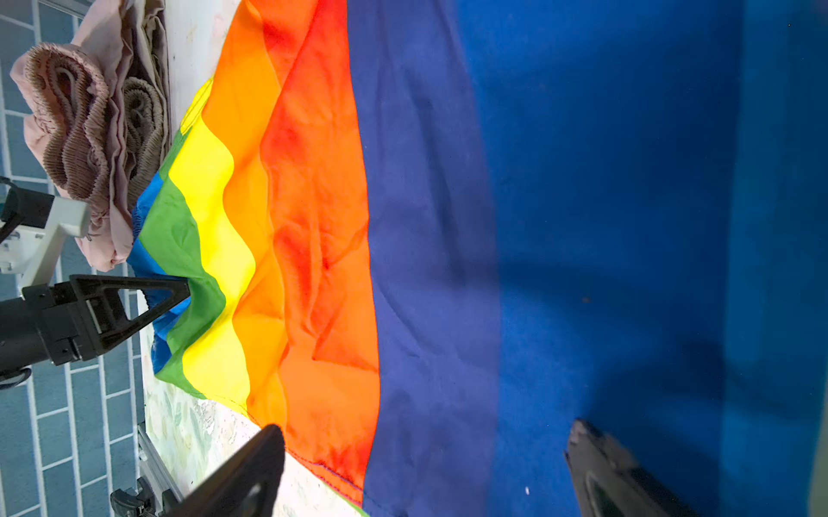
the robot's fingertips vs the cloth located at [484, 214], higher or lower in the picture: lower
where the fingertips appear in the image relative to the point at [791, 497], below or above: above
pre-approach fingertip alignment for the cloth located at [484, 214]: right: 27 mm; up: 54 mm
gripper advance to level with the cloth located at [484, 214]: 50 mm
